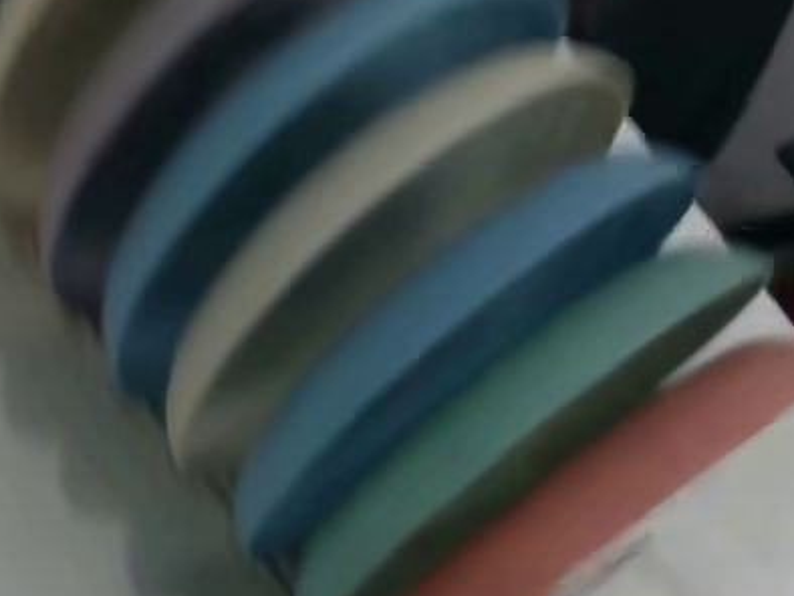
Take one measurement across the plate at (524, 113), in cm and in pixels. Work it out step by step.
Actual span: about 17.3 cm
Opposite edges: (168, 411), (589, 51)
Span in the image = sqrt((589 - 168)^2 + (411 - 51)^2) = 554 px
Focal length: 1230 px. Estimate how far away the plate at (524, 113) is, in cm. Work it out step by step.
Depth = focal length * actual span / span in the image = 1230 * 17.3 / 554 = 38.4 cm
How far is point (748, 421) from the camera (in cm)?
35.3
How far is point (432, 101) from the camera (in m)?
0.355
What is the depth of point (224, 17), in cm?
36.3
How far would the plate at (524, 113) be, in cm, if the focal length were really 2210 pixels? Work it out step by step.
Depth = focal length * actual span / span in the image = 2210 * 17.3 / 554 = 69.0 cm
